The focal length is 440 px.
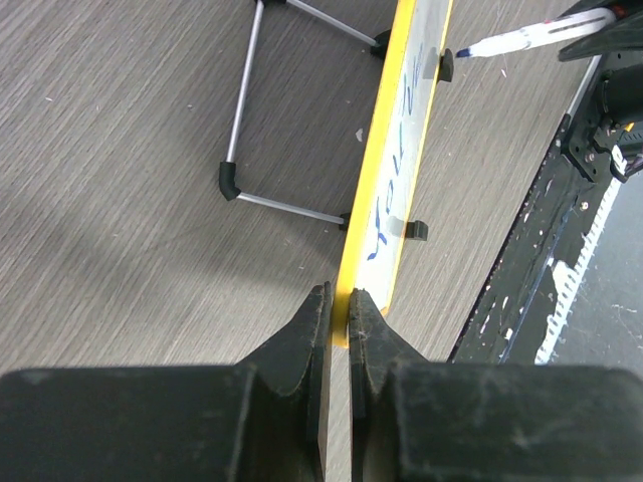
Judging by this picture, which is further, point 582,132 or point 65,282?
point 582,132

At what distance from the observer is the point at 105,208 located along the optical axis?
0.273 meters

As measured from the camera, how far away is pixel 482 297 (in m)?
0.417

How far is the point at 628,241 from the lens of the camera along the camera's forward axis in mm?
525

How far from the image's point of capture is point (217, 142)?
301 mm

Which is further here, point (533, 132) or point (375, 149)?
point (533, 132)

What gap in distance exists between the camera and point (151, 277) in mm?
285

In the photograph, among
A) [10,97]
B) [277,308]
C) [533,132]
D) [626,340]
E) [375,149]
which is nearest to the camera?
[375,149]

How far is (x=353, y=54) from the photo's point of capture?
1.133ft

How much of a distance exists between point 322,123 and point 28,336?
0.778 ft

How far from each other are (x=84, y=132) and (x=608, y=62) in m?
0.540

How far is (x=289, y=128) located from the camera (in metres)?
0.324

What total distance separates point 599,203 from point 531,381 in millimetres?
562

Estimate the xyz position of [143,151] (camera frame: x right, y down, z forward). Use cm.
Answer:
(-11.3, -5.7, 28.1)

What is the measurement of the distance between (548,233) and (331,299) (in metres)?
0.408

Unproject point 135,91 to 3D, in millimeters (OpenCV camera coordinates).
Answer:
(-117, -94, 278)

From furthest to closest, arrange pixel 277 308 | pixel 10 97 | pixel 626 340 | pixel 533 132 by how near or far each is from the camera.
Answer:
1. pixel 626 340
2. pixel 533 132
3. pixel 277 308
4. pixel 10 97

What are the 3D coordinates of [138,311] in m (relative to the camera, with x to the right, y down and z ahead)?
(-0.117, 0.045, 0.282)

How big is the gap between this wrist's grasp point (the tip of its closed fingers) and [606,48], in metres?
0.179

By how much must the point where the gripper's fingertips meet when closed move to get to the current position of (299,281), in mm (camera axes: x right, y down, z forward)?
(-21, 12, 182)

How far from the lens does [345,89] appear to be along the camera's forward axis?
0.343 m

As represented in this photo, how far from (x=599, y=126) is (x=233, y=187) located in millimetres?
431

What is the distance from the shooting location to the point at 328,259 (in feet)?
1.120

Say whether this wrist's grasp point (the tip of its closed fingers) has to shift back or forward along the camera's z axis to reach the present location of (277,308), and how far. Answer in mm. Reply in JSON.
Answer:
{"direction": "forward", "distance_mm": 174}

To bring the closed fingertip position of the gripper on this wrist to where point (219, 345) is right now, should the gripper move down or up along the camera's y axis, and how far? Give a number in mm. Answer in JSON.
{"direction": "down", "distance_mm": 54}

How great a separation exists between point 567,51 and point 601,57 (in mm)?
355

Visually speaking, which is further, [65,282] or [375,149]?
[65,282]
